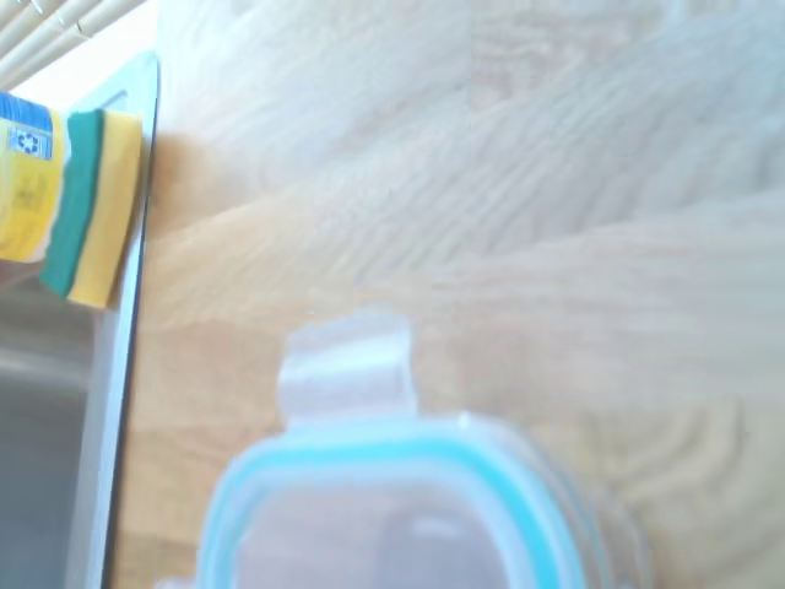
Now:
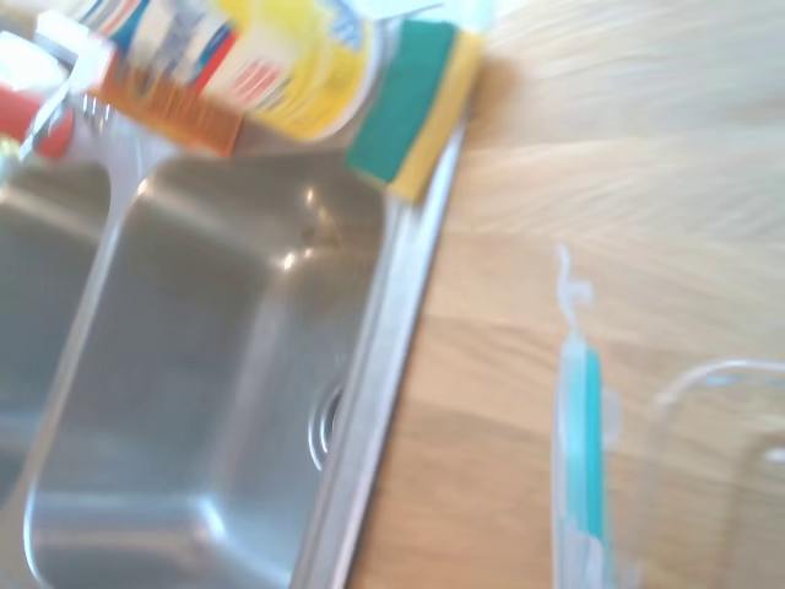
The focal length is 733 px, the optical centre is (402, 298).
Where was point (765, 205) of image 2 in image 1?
[366, 243]
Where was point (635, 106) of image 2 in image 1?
[264, 161]
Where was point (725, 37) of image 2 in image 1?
[320, 70]
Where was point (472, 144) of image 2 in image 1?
[154, 231]
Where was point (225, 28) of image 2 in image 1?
out of view
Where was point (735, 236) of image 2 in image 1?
[347, 283]
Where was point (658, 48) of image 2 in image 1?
[274, 96]
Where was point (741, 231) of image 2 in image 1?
[351, 277]
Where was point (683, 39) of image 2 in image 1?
[291, 81]
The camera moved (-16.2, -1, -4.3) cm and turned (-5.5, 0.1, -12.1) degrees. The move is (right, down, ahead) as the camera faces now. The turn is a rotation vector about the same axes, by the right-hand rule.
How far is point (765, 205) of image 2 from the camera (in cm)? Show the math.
Same point in image 1: (366, 243)
Lens distortion: small
Corrected for the turn = (366, 243) rotated by (5.5, -0.1, 12.1) degrees = (384, 165)
Disparity in x = 384 - 765 = -381 px
Pixels from centre = 384 - 402 = -18 px
Depth = (focal length * move right - pixels from centre * move ahead) / disparity = (733 * (-16.2) - (-18) * (-4.3)) / (-381) = (-11874.6 - 77.4) / (-381) = -11952 / (-381) = 31.4 cm
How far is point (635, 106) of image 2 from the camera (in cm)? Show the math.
Same point in image 1: (264, 161)
Lens distortion: small
Corrected for the turn = (264, 161) rotated by (5.5, -0.1, 12.1) degrees = (299, 60)
Disparity in x = 299 - 635 = -336 px
Pixels from centre = 299 - 402 = -103 px
Depth = (focal length * move right - pixels from centre * move ahead) / disparity = (733 * (-16.2) - (-103) * (-4.3)) / (-336) = (-11874.6 - 442.9) / (-336) = -12317.5 / (-336) = 36.7 cm
